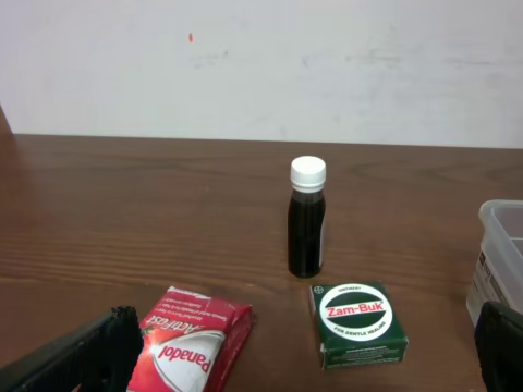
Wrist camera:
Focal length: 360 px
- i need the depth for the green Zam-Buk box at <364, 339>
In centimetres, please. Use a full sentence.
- Relative to the camera, the green Zam-Buk box at <364, 339> sits at a depth of 25.7 centimetres.
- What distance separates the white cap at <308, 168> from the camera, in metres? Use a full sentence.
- Measured from the camera, the white cap at <308, 168> is 0.291 metres away.
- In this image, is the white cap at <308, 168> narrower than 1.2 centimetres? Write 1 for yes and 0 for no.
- 0
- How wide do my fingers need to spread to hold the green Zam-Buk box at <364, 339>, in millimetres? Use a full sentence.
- The real-world width of the green Zam-Buk box at <364, 339> is close to 62 millimetres.
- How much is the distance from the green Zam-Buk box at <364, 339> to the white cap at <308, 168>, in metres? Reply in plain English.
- Straight-line distance, the green Zam-Buk box at <364, 339> to the white cap at <308, 168>: 0.137 metres.
